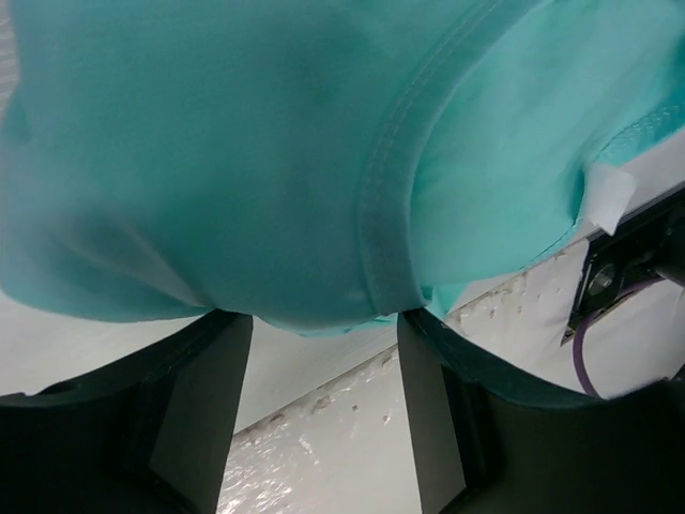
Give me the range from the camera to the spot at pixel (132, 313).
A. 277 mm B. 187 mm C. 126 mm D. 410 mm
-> C
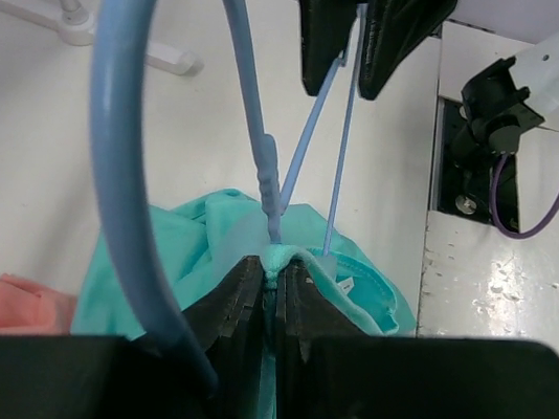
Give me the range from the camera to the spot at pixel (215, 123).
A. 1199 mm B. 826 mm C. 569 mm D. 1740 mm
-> C
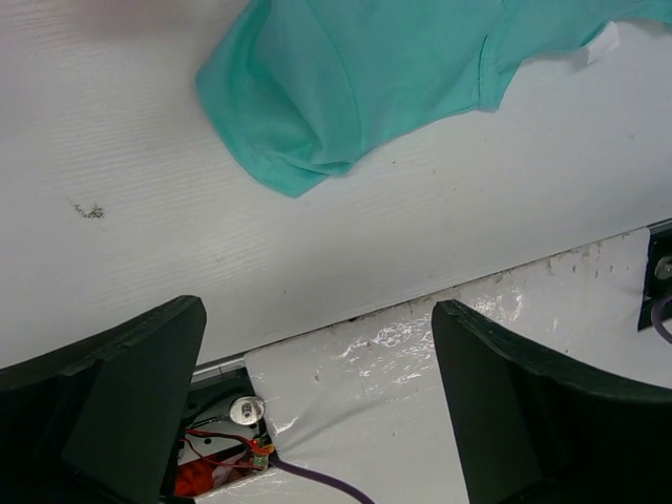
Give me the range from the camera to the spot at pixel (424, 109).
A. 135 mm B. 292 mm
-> B
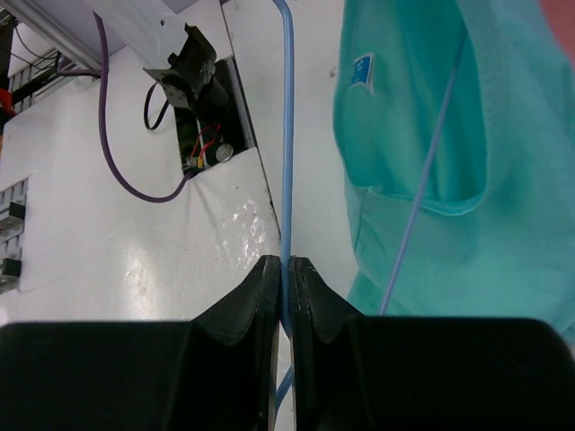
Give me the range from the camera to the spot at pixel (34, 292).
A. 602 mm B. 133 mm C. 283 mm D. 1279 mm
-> A
